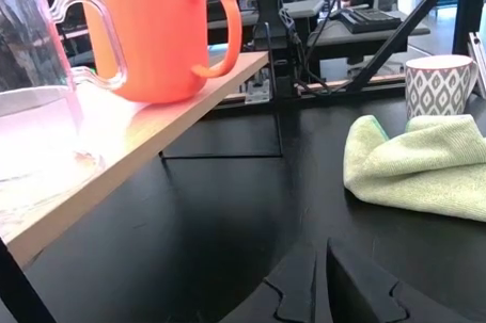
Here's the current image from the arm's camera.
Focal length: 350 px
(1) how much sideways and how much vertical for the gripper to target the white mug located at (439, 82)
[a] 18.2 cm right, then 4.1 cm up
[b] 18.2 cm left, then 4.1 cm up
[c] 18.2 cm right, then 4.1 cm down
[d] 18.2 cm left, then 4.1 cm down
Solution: [a]
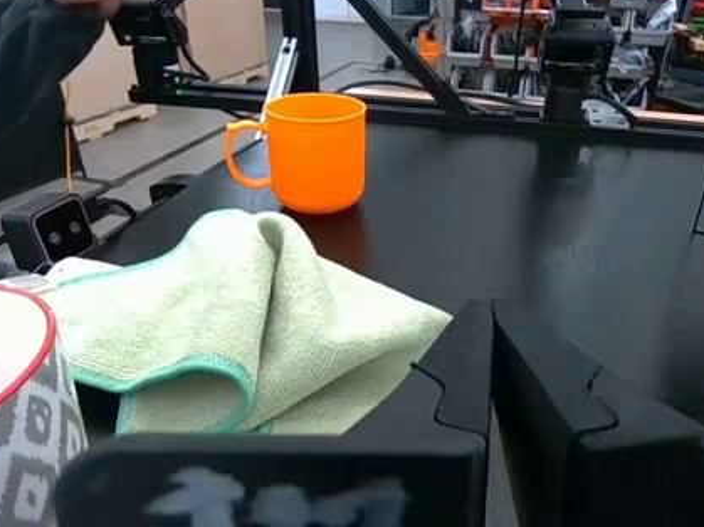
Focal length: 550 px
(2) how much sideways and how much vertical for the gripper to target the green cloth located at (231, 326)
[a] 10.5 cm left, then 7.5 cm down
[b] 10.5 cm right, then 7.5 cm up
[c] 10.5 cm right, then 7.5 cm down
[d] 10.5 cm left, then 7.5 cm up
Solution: [a]
